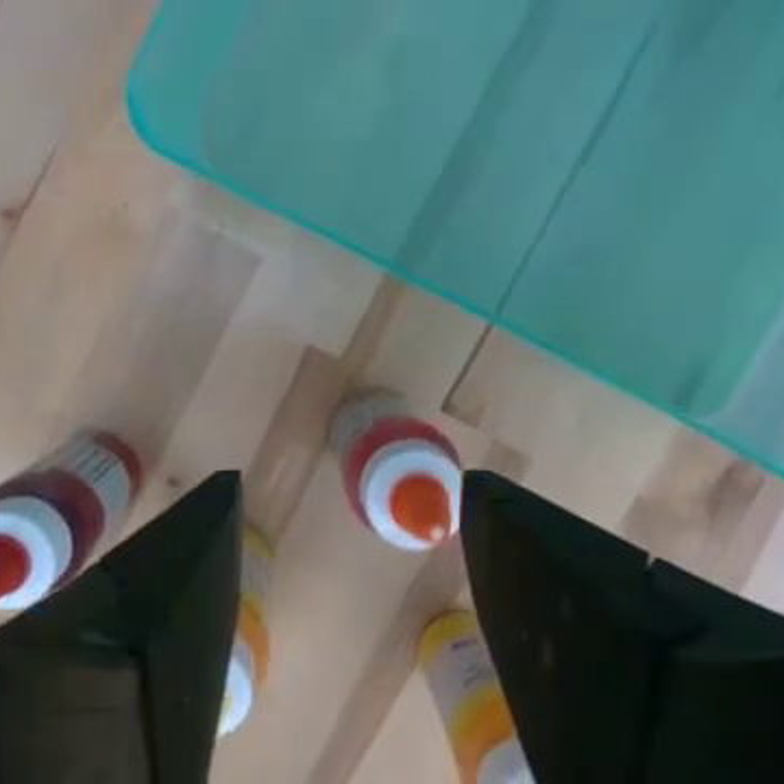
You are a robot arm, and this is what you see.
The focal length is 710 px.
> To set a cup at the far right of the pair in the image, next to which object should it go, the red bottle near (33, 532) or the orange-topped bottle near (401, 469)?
the orange-topped bottle
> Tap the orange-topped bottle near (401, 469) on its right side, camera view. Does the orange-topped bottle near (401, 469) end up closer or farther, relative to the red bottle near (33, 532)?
closer
